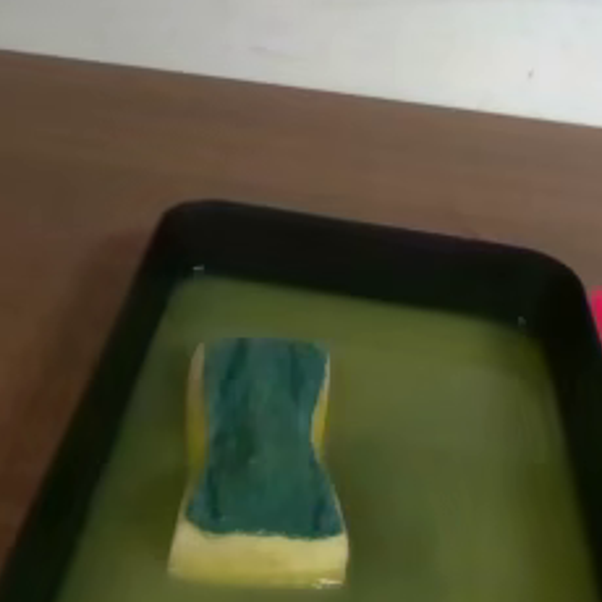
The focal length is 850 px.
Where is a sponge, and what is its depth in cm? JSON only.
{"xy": [257, 530], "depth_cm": 25.5}
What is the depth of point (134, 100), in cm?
57.4
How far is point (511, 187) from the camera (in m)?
0.525
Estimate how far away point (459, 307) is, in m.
0.396
